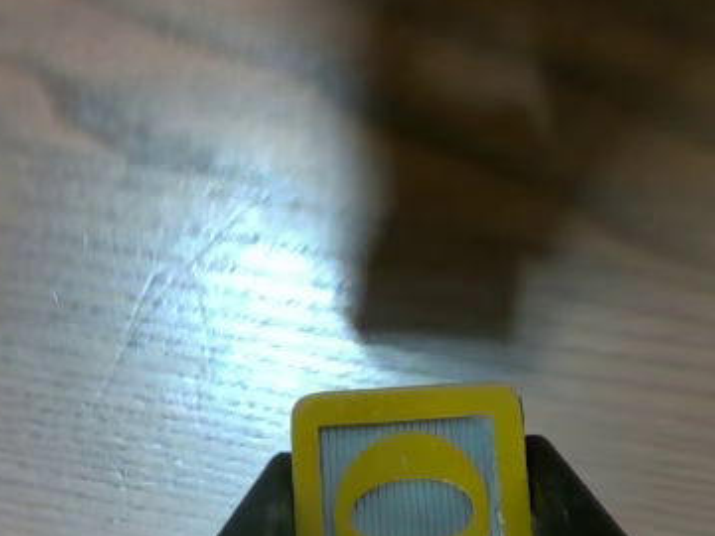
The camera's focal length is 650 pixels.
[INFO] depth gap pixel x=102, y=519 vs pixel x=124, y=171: 3.9 cm
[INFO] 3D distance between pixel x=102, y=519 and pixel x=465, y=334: 9.5 cm
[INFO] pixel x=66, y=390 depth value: 13.4 cm
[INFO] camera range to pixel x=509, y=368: 12.4 cm
